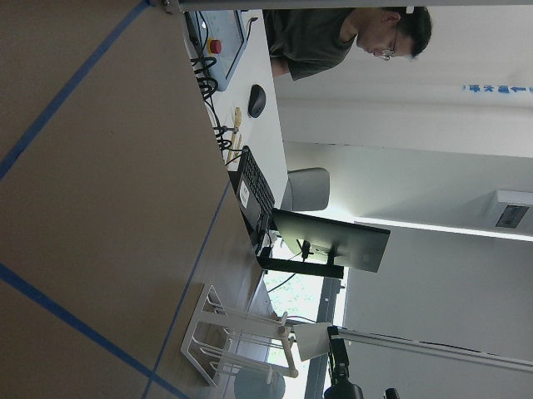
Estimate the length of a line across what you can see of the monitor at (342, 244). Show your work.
Actual size: about 31.7 cm
Edges: (279, 232), (383, 252)
Size in the image = sqrt((383 - 279)^2 + (252 - 232)^2) = 106 px
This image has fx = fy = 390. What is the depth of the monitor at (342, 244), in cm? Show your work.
Distance = focal length * actual size / size in the image = 390 * 31.7 / 106 = 116.6 cm
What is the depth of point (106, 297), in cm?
45.8
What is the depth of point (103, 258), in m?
0.448
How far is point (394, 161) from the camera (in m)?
2.371
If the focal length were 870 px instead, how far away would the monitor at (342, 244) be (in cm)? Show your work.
Distance = focal length * actual size / size in the image = 870 * 31.7 / 106 = 260.2 cm
